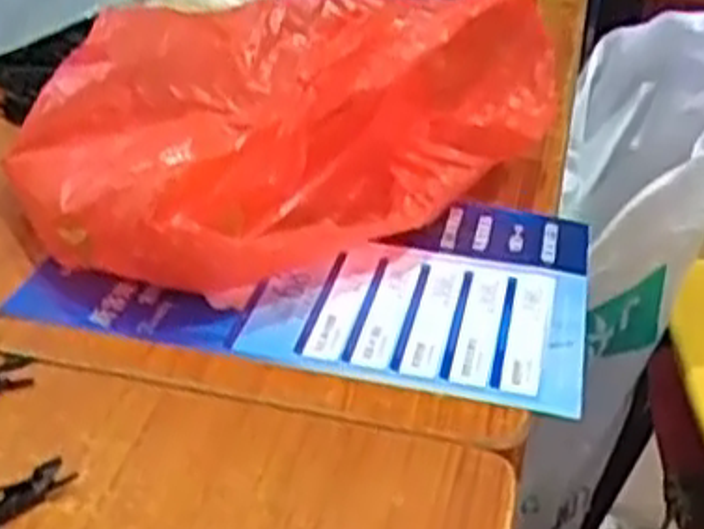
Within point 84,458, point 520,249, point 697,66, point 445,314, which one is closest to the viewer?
point 84,458

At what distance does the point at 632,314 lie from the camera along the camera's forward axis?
3.115ft

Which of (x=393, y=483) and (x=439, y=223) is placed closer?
(x=393, y=483)

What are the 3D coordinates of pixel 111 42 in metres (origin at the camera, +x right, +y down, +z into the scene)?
(-0.144, -0.133, 0.668)

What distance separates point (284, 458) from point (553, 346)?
163mm

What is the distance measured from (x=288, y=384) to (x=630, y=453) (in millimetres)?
718

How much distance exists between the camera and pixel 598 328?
3.027ft

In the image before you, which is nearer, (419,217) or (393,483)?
(393,483)

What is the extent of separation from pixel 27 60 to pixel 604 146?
0.614 m

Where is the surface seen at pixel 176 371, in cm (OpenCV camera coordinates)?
(-8.1, 4.9, 51.2)

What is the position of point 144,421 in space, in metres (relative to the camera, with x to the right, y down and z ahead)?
(-0.089, 0.068, 0.479)

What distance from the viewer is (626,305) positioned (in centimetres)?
92.6

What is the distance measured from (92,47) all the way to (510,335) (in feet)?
0.991

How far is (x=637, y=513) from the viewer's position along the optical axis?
4.276 feet

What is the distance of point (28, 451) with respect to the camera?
45.8cm

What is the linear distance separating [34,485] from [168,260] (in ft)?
0.481

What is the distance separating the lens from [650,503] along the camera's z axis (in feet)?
4.228

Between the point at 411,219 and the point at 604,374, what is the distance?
436 millimetres

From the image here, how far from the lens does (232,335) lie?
1.812 ft

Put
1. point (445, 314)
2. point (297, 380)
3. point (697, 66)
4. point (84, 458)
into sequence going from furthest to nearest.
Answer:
point (697, 66), point (445, 314), point (297, 380), point (84, 458)

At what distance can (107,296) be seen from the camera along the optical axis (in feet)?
1.869

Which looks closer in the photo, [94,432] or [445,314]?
[94,432]

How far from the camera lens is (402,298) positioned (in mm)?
597
